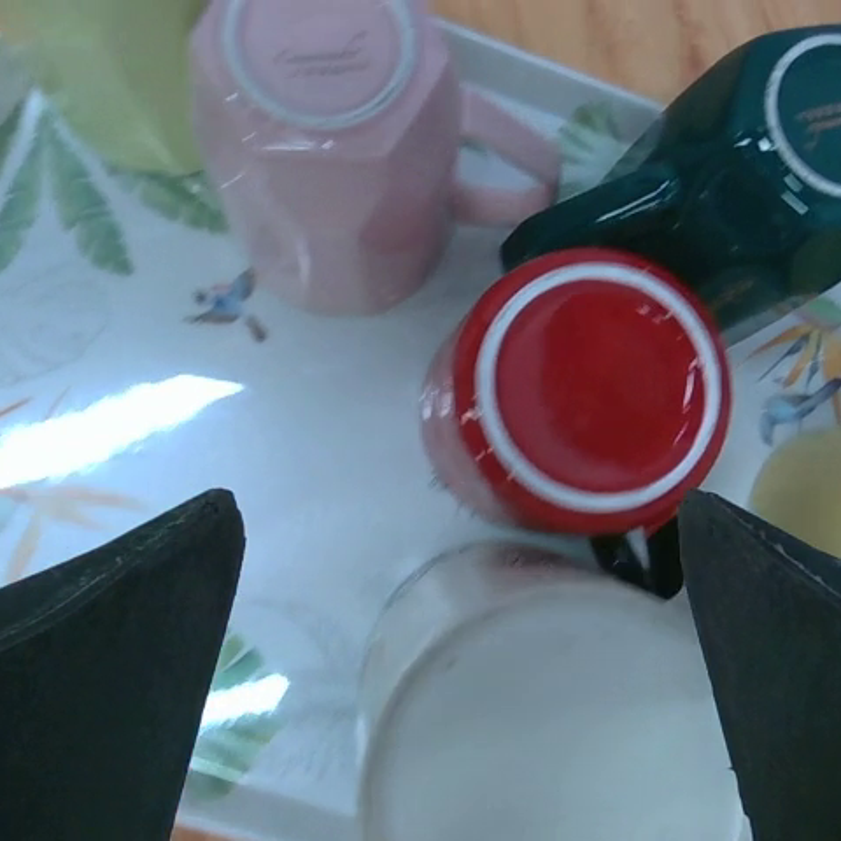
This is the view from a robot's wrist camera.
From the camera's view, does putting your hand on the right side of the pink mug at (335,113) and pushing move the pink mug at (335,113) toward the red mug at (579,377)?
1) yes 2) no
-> 2) no
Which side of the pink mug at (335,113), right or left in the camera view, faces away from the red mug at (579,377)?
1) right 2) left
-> 2) left
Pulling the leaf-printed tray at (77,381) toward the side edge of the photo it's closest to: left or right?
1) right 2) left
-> 2) left
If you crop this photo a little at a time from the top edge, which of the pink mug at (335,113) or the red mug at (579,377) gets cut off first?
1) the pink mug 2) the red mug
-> 1) the pink mug
